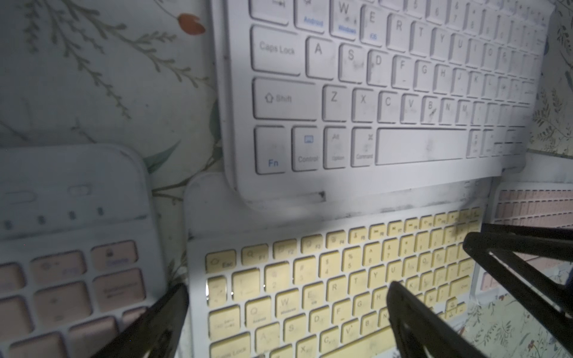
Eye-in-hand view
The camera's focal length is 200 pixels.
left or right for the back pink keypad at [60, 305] The answer is left.
